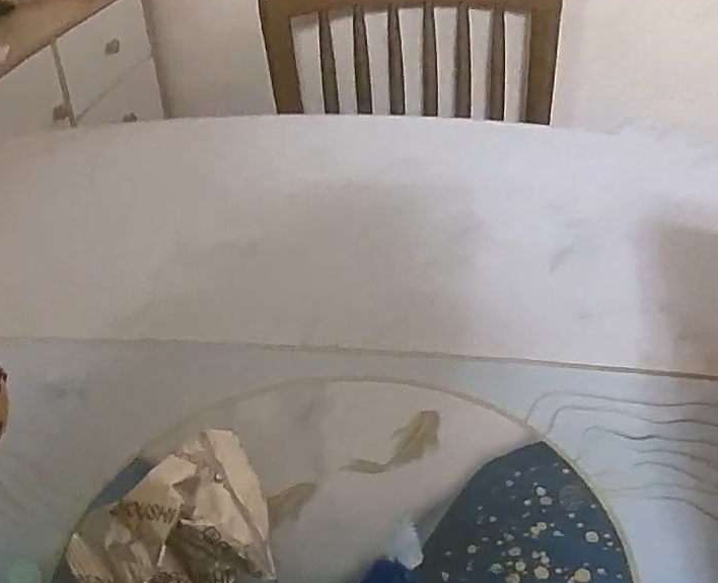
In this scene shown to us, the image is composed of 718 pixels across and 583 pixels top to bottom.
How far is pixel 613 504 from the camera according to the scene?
0.996 feet

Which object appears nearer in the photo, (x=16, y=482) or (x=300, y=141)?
(x=16, y=482)

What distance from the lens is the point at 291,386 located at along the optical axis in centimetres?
37.8

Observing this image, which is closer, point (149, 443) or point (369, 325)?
point (149, 443)

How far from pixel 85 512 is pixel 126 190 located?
1.039 ft

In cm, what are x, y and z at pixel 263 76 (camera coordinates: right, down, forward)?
(-16.9, -38.7, 130.5)

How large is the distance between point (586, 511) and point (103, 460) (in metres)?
0.23

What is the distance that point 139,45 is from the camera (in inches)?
48.58

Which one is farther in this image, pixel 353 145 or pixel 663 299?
pixel 353 145

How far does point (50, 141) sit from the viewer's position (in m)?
0.68

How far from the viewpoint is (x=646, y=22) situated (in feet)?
3.67

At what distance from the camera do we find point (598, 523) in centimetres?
29.6

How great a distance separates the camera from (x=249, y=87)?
51.95 inches

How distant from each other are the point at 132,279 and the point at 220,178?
12.9 centimetres

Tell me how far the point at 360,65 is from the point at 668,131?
1.742 ft

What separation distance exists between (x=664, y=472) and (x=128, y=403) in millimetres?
268

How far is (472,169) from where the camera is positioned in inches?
21.64

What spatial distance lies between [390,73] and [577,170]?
719 millimetres

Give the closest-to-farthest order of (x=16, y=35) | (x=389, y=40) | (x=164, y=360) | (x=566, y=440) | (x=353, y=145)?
1. (x=566, y=440)
2. (x=164, y=360)
3. (x=353, y=145)
4. (x=16, y=35)
5. (x=389, y=40)

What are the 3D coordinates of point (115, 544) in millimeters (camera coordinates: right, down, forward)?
(-91, 90, 257)

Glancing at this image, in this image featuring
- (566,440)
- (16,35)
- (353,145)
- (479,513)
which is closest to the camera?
(479,513)

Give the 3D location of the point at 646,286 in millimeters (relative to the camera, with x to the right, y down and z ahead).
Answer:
(169, -8, 427)

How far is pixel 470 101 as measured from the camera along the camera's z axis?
4.011 feet
